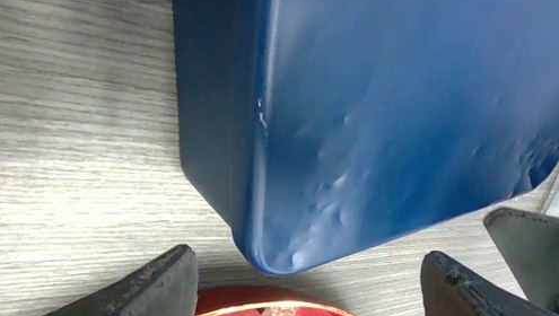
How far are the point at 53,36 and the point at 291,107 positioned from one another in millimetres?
82

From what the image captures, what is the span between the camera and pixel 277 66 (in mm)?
132

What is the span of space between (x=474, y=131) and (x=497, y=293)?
0.375 ft

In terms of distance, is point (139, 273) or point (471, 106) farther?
point (471, 106)

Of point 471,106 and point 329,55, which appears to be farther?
point 471,106

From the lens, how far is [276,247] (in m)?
0.163

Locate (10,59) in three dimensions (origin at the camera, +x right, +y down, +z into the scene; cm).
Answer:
(-8.3, -3.0, 16.0)

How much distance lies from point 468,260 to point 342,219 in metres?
0.240

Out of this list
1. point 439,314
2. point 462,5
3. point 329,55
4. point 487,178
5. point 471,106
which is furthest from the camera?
point 487,178

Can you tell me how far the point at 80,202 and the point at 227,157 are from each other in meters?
0.069

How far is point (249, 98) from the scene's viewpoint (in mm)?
137

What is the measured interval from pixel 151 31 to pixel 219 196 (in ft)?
0.208

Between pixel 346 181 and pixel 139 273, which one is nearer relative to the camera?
pixel 139 273

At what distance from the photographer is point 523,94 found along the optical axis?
203 mm

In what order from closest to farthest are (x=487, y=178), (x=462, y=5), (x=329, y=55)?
(x=329, y=55)
(x=462, y=5)
(x=487, y=178)

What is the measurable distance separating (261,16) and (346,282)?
0.212 m

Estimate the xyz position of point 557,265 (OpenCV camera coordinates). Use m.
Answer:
(0.141, 0.054, 0.234)

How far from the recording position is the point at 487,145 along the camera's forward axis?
0.206 metres

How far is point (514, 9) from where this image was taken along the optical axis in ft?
0.578

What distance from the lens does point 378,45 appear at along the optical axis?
149 millimetres

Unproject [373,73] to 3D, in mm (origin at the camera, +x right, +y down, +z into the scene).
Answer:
(29, -26, 152)

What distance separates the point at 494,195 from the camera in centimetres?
23.0

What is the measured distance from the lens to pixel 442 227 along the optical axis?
331mm
